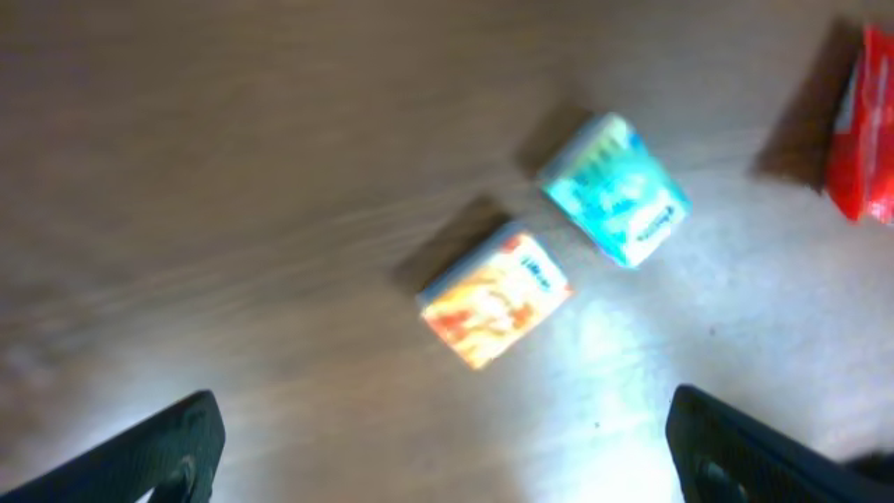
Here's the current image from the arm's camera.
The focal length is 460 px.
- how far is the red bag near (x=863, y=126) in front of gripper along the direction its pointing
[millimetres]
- Approx. 198 mm.
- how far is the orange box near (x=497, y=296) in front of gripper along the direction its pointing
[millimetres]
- Approx. 148 mm.
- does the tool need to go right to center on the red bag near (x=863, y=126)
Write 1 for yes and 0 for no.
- 1
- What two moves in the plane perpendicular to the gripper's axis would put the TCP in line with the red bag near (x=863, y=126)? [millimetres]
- 243 mm right; 23 mm up.
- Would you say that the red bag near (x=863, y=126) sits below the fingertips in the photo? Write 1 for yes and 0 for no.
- 0.
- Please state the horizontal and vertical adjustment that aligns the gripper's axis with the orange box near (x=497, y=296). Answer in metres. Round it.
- 0.03 m right; 0.06 m down.
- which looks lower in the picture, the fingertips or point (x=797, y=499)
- Point (x=797, y=499).
